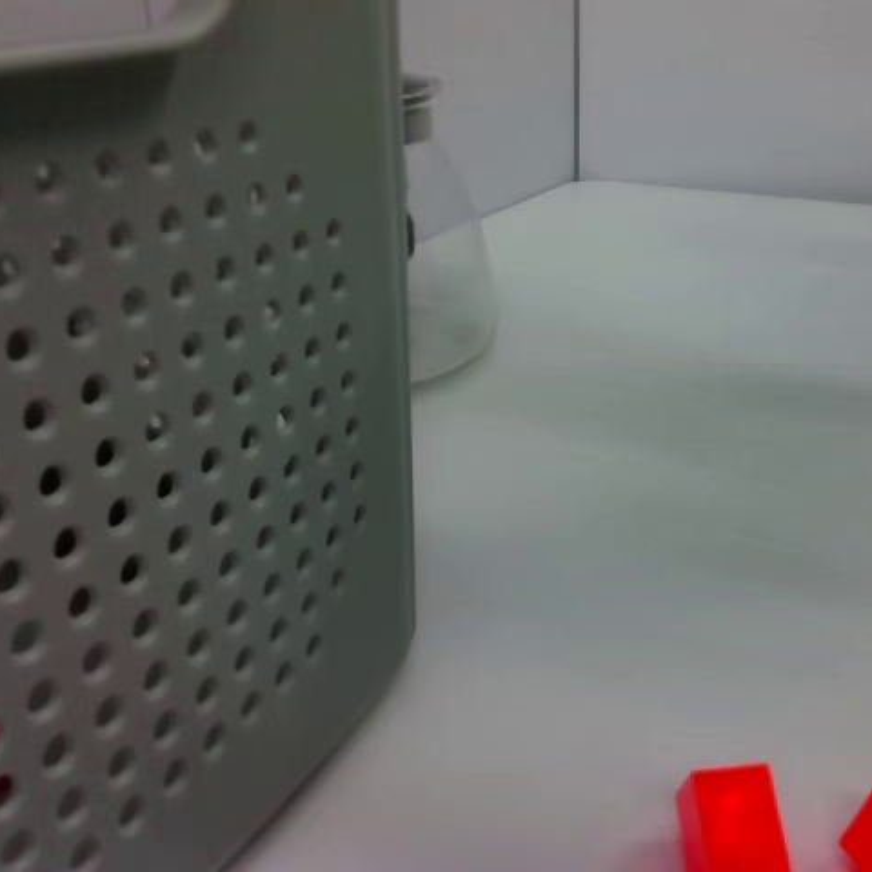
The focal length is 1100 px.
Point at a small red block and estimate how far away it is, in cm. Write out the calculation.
Pixel: (729, 812)
Endpoints: (682, 830), (779, 815)
Size in the image = √((779 − 682)² + (830 − 815)²) = 98 px
Actual size ≈ 2.0 cm
Depth = focal length × actual size / size in the image = 1100 × 2.0 / 98 = 22.4 cm
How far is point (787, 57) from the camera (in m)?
0.744
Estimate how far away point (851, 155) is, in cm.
75.4
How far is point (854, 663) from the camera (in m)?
0.290
